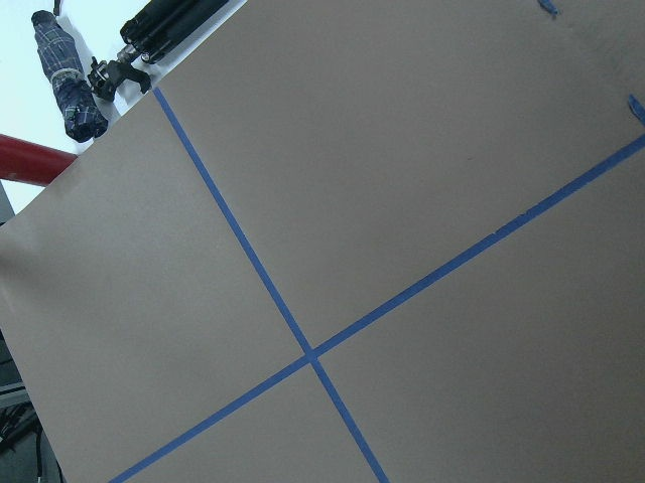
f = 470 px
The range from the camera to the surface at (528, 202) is 45.9 cm.
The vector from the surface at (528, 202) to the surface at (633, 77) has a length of 14.5 cm.
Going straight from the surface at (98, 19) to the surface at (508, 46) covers 64.6 cm.
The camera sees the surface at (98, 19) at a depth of 76.1 cm.
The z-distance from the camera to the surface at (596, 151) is 44.0 cm.
